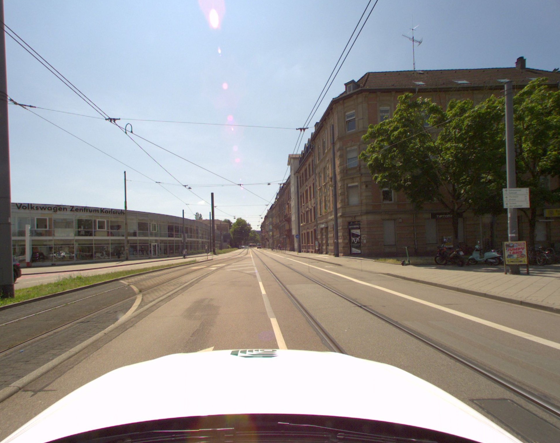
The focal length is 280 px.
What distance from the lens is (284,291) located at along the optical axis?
9300 mm

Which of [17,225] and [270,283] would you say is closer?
[270,283]

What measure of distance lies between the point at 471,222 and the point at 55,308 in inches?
1260

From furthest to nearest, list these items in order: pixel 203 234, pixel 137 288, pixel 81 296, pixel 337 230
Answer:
1. pixel 203 234
2. pixel 337 230
3. pixel 137 288
4. pixel 81 296

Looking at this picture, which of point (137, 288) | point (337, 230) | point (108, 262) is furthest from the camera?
point (108, 262)

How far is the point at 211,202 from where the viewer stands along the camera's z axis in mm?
58117

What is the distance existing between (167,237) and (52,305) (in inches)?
1634

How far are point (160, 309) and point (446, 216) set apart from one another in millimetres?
28291

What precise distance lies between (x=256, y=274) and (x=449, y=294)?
28.7 feet

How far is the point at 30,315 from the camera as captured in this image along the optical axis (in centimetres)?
589

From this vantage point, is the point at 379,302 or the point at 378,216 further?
the point at 378,216

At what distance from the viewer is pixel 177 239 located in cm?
4937

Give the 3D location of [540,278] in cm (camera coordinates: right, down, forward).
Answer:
(857, 193, 1028)

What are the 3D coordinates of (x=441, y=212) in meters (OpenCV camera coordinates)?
(14.78, -0.70, 28.12)

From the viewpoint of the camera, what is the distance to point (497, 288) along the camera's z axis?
8841 millimetres

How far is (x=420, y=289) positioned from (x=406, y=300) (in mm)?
2194

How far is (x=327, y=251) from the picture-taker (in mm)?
34995

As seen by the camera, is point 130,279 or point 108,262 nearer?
point 130,279

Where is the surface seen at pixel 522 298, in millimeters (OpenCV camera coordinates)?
(5842, 1877, 7427)

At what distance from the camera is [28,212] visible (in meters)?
29.9

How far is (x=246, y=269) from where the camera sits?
18.1 metres

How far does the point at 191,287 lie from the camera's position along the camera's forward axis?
10.3 m

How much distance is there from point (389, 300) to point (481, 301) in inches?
85.8
